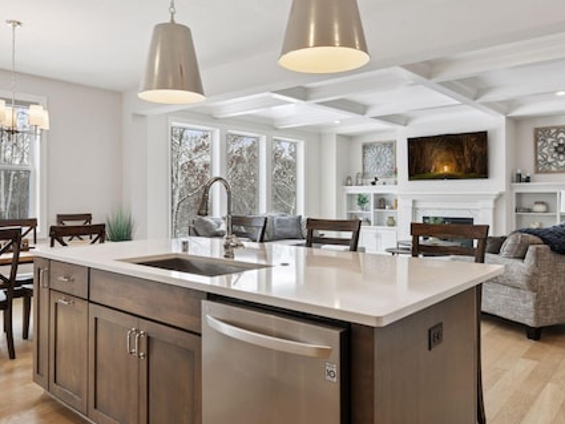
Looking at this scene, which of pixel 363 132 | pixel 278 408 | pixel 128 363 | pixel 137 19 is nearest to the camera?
pixel 278 408

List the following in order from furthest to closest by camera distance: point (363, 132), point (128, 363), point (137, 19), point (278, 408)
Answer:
point (363, 132) > point (137, 19) > point (128, 363) > point (278, 408)

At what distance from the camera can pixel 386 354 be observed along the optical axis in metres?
1.34

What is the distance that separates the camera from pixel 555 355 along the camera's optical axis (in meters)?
3.57

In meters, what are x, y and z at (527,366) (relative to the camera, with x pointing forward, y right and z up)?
(3.35, 1.65, -1.04)

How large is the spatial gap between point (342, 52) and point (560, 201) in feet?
19.7

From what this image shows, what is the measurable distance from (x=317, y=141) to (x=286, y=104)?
2.90 metres

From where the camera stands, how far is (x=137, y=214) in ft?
19.8

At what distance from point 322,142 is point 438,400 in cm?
804

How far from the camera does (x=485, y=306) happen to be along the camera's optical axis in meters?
4.40

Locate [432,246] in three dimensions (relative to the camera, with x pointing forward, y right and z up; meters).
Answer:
(2.74, 0.84, -0.19)

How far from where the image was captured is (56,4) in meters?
3.32

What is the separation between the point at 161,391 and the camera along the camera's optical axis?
186 cm

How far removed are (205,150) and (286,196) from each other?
81.9 inches

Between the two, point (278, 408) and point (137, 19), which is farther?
point (137, 19)

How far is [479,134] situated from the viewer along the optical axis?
7713 mm

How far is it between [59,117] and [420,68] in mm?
4039

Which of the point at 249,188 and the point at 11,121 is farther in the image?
the point at 249,188

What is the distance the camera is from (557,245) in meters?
3.93

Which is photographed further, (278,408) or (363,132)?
(363,132)

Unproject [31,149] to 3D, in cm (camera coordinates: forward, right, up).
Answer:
(525, -286, 71)

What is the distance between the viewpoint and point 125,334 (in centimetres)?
202

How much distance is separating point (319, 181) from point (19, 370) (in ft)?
23.0
